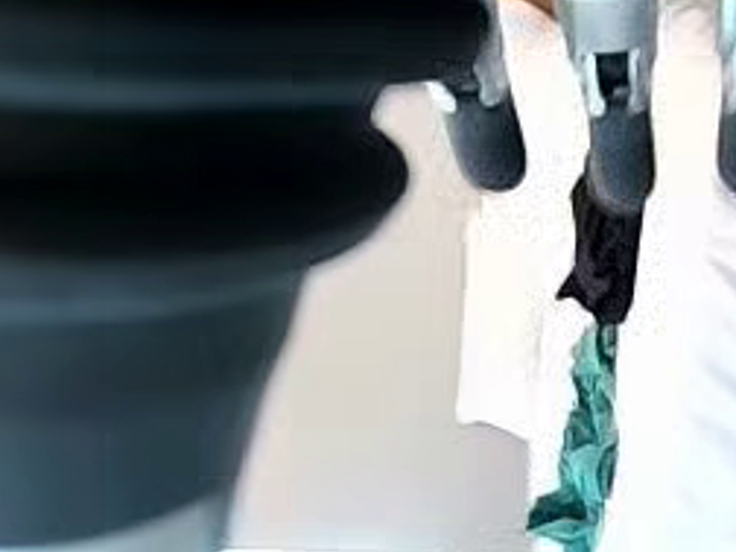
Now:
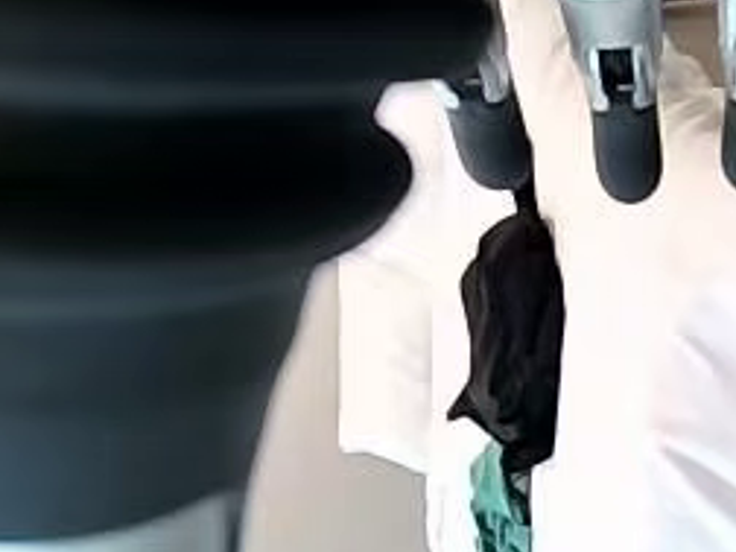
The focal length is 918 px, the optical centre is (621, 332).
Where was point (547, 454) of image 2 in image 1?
[628, 307]
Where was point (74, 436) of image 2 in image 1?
on the gripper
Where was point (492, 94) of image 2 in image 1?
on the gripper
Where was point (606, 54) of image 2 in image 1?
on the gripper
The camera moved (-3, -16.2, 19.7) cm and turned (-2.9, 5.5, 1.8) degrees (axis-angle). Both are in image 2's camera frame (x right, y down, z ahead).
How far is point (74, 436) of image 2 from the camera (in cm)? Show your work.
Match in image 1: it moves with the camera, so can't triangulate
Depth ≈ 7.5 cm
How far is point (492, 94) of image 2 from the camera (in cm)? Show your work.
Match in image 1: it moves with the camera, so can't triangulate
Depth ≈ 17.2 cm
